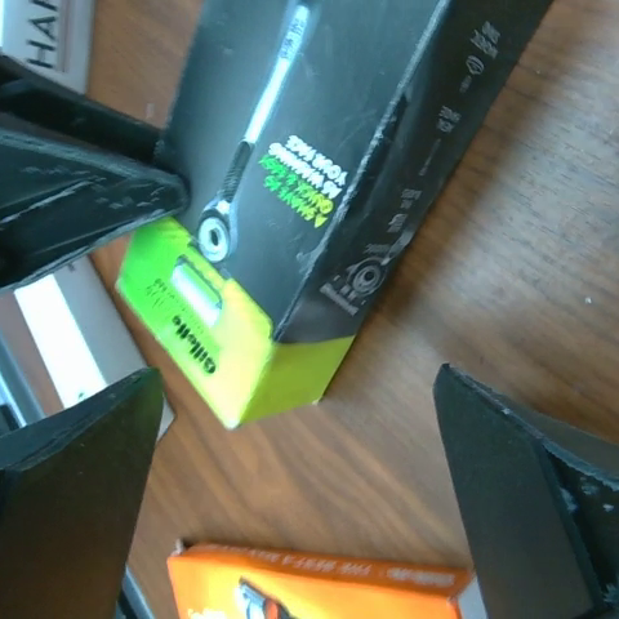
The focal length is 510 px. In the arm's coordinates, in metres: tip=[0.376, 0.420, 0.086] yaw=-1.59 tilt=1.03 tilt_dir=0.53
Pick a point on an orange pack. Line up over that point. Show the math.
Orange pack: at (218, 580)
Going straight down, the gripper lands at: (409, 356)
Error right in the picture ≈ -0.097 m
Error up in the picture ≈ -0.124 m
Picture right, in the arm's axes = (cos(yaw), sin(yaw)) = (cos(-1.59), sin(-1.59)) = (-0.019, -1.000)
Picture up, in the arm's axes = (-sin(yaw), cos(yaw)) = (1.000, -0.019)
Move = error right × picture right + error up × picture up = -0.097 × (-0.019, -1.000) + (-0.124) × (1.000, -0.019) = (-0.122, 0.099) m
New position = tip + move = (0.376, 0.420) + (-0.122, 0.099) = (0.254, 0.519) m
Length of the move = √((-0.122)² + 0.099²) = 0.157 m
Lined up already (within 0.02 m)? 0.157 ≥ 0.02, so no
